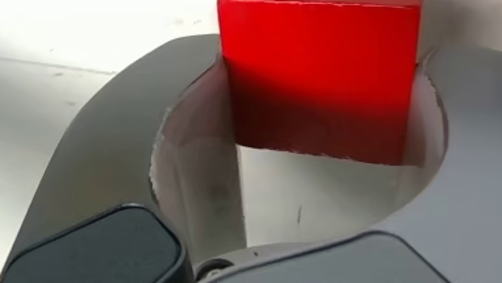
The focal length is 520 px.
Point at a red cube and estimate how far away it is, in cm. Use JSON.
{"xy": [321, 8], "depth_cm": 10.0}
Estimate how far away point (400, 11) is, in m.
0.096
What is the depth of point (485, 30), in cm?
17.5
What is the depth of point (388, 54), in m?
0.101
